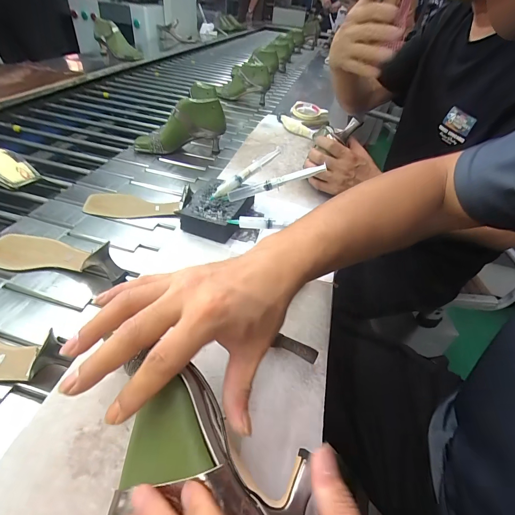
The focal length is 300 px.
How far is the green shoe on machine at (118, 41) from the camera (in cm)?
138.1
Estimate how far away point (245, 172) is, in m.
0.489
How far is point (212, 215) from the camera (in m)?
0.472
